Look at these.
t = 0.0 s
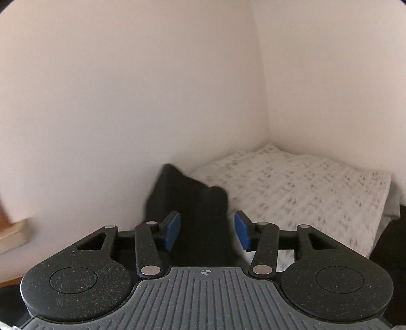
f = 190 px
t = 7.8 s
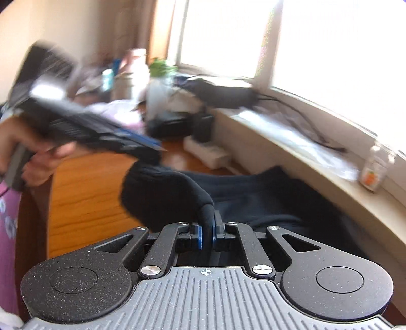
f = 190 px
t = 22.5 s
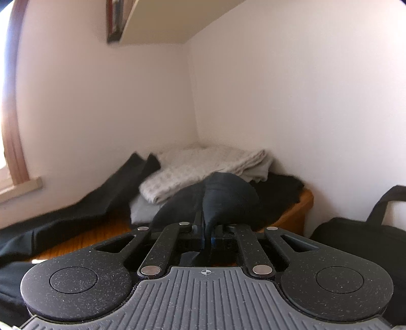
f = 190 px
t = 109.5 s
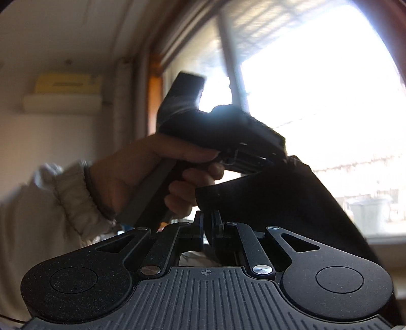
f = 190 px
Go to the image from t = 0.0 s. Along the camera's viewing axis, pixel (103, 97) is 21.6 cm out.
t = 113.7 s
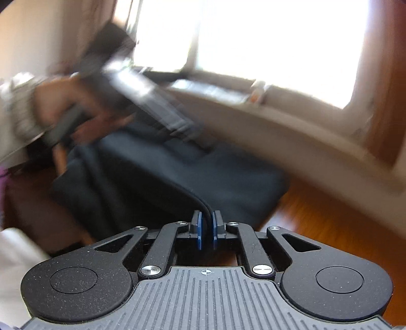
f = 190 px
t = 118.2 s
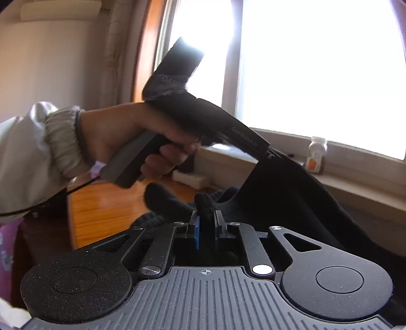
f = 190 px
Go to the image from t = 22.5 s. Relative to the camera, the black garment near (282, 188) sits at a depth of 33.9 cm.
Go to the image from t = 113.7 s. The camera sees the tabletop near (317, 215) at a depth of 29.0 cm.
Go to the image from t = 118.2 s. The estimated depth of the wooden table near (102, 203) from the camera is 42.0 cm.
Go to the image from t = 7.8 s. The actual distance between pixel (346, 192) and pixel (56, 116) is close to 33.1 cm.
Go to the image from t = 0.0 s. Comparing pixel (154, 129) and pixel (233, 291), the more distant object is pixel (154, 129).
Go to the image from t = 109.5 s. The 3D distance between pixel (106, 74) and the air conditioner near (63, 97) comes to 56.5 cm.
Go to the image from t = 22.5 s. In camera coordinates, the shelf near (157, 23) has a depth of 36.2 cm.
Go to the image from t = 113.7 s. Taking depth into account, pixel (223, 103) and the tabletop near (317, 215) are 33.2 cm apart.
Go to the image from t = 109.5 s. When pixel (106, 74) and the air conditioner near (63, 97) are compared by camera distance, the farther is pixel (106, 74).
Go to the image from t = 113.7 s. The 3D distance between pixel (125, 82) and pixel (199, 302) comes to 18.5 cm.
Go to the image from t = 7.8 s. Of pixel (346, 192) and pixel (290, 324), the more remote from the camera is pixel (346, 192).
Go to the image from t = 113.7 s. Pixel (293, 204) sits 31.3 cm from the camera.
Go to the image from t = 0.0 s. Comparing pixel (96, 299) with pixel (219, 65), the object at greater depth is pixel (219, 65).
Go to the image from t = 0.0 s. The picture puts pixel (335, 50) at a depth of 21.8 cm.
